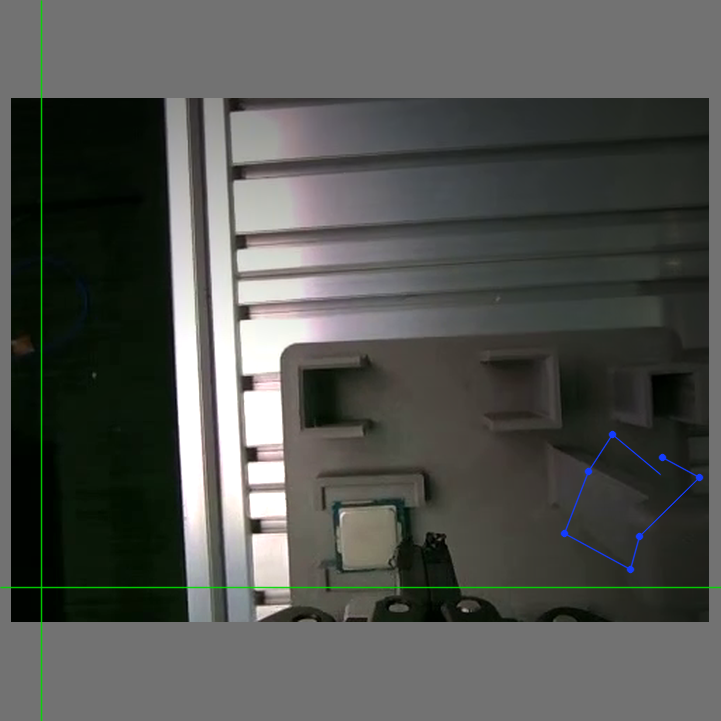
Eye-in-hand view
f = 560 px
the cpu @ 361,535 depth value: 289 millimeters.
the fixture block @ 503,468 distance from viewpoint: 297 millimeters.
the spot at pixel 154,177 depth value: 1196 millimeters.
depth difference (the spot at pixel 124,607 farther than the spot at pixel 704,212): 892 millimeters.
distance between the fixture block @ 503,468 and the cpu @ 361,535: 83 millimeters.
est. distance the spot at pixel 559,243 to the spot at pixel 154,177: 1097 millimeters.
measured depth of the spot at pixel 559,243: 302 millimeters.
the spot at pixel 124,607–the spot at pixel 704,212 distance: 1273 millimeters.
